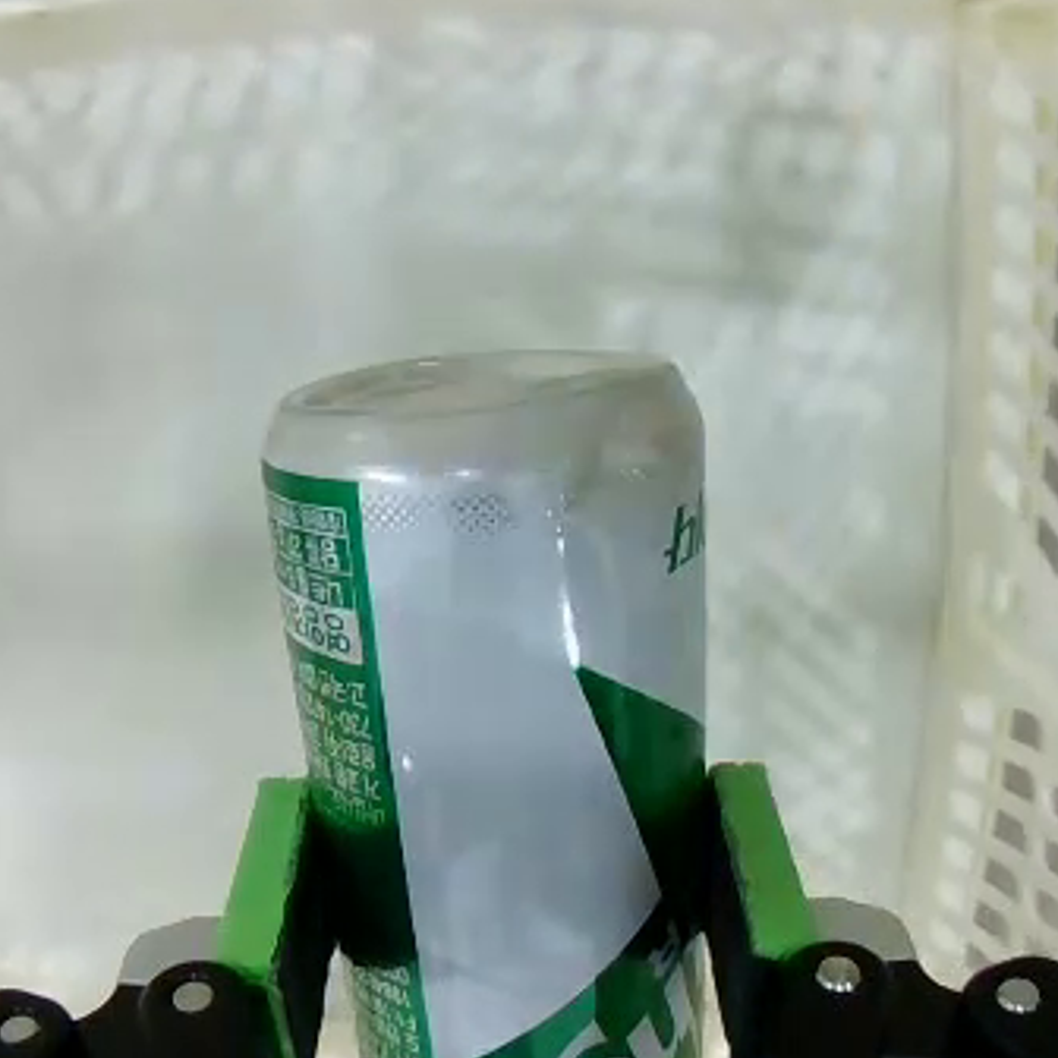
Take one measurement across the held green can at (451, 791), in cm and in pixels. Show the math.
Actual size ~ 4.6 cm
Endpoints: (309, 793), (703, 789)
Size in the image = sqrt((703 - 309)**2 + (793 - 789)**2) = 394 px
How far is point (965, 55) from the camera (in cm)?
19.4
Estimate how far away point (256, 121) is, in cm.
19.8
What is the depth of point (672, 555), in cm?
12.3
